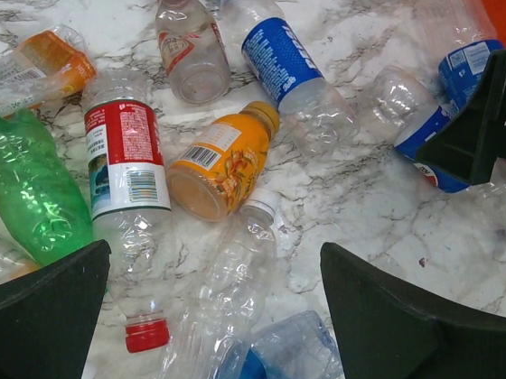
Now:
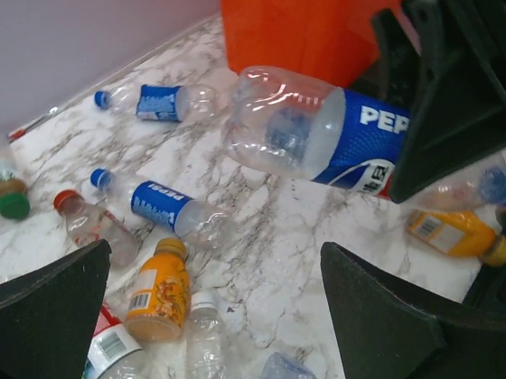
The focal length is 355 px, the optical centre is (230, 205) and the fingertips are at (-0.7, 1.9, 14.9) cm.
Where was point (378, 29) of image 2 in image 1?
out of view
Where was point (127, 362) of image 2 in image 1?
[147, 214]
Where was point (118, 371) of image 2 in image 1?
[136, 218]
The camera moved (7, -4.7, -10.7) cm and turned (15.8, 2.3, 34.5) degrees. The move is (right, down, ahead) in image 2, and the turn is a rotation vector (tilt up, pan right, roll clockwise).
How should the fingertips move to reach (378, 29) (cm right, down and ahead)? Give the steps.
In image 1: out of view, so can't triangulate
Estimated depth ≈ 25.0 cm
Right of the camera ≈ 10.5 cm
Down from the camera ≈ -12.6 cm
From the fingertips = (right, down, depth) − fingertips = (10.5, -12.6, 25.0) − (-0.7, 1.9, 14.9) = (11.2, -14.5, 10.1) cm
If I closed now, would that point be between the fingertips? no
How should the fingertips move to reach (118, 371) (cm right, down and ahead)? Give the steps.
In image 1: (136, 218)
Lens distortion: small
Without the rotation = (136, 218) rotated by (-15.8, -2.3, -34.5) degrees = (170, 375)
Parallax in x = 170 − 118 = 52 px
Pixels from centre = 170 − 230 = -60 px
Depth = (focal length × move right − pixels from centre × move ahead) ÷ parallax = (355 × 7 − (-60) × (-10.7)) ÷ 52 = (2485 − 642) ÷ 52 = 1843 ÷ 52 = 35.4 cm
Right of the camera ≈ -11.3 cm
Down from the camera ≈ 16.7 cm
From the fingertips = (right, down, depth) − fingertips = (-11.3, 16.7, 35.4) − (-0.7, 1.9, 14.9) = (-10.6, 14.8, 20.5) cm
If I closed now, would that point be between the fingertips? no
